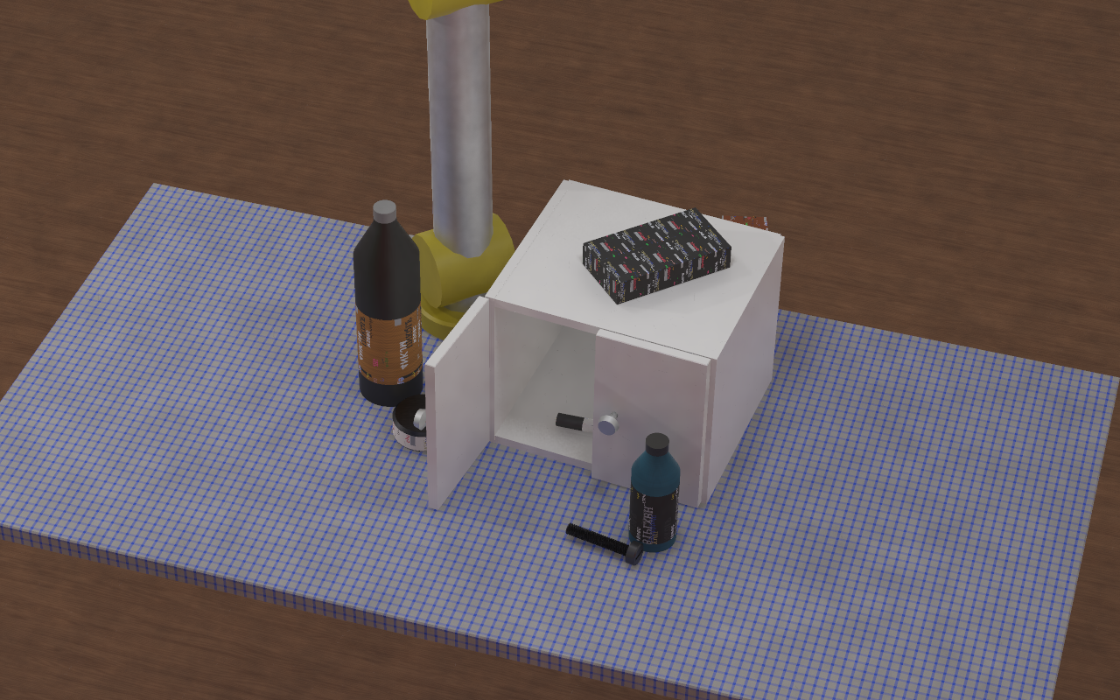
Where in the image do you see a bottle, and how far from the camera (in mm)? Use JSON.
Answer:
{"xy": [654, 496], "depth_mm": 3272}

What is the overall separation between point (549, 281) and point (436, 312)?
33.0 cm

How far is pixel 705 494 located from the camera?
3.40 m

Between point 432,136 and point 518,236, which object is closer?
point 432,136

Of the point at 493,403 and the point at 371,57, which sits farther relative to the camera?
the point at 371,57

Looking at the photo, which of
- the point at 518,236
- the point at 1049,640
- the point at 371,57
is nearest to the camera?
the point at 1049,640

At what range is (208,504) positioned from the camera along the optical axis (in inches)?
133.60

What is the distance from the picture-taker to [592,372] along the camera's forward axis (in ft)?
11.75

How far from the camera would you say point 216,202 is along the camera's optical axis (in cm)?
388.1

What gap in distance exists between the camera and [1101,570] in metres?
4.54

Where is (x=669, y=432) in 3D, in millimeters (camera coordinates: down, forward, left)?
(106, 3331, -141)

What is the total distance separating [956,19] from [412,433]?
9.100 feet

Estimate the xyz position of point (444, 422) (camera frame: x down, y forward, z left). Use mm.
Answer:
(92, 3312, 148)

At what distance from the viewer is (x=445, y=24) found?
3.34 meters

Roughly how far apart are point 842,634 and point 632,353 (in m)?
0.44

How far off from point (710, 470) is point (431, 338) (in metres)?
0.50

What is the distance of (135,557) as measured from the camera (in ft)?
10.90

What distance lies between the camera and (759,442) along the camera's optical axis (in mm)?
3499
